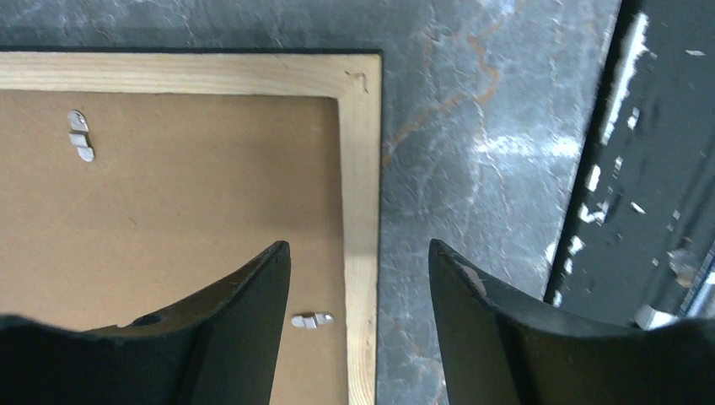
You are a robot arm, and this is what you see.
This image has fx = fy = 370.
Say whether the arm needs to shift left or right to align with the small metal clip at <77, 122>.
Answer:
Left
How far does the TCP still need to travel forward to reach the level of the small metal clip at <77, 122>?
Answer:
~5.0 centimetres
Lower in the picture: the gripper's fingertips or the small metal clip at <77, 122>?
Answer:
The gripper's fingertips
